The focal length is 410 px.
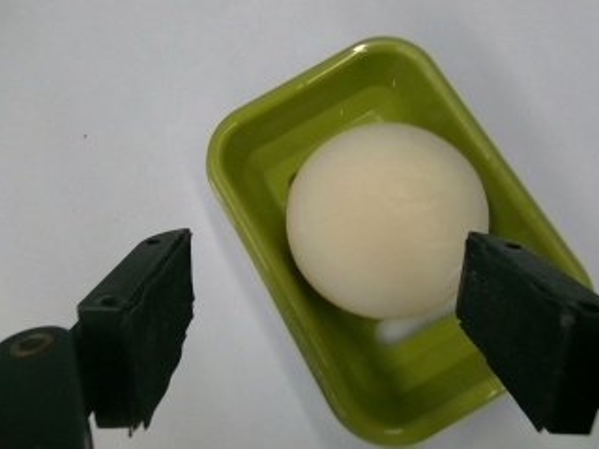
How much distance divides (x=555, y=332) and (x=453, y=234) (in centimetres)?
6.3

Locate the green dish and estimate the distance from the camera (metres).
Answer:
(264, 148), 0.165 metres

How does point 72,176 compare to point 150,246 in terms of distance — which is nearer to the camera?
point 150,246

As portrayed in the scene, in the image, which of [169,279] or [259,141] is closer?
[169,279]

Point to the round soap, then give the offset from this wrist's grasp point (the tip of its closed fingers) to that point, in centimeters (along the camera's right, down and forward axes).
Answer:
[386,219], offset (2.2, -1.0, 1.6)

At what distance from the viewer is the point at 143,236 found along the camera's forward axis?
177 mm

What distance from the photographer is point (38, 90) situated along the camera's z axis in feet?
0.640

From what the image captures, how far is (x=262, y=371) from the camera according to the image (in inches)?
6.43

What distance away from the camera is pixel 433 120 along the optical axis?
154 mm

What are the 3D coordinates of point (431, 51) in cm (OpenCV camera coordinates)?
(5.9, -7.8, 18.5)

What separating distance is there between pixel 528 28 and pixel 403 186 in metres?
0.115

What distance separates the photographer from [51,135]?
0.190 meters

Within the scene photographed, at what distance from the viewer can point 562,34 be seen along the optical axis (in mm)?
182

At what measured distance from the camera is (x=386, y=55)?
0.494ft

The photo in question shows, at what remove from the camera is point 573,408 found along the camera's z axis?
0.068m

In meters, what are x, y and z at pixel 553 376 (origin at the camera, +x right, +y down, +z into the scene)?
(0.042, 0.025, 0.068)

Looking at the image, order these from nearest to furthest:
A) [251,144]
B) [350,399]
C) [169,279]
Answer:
[169,279] < [350,399] < [251,144]

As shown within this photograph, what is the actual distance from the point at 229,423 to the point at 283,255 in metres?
0.073

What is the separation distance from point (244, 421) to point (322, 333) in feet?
0.181
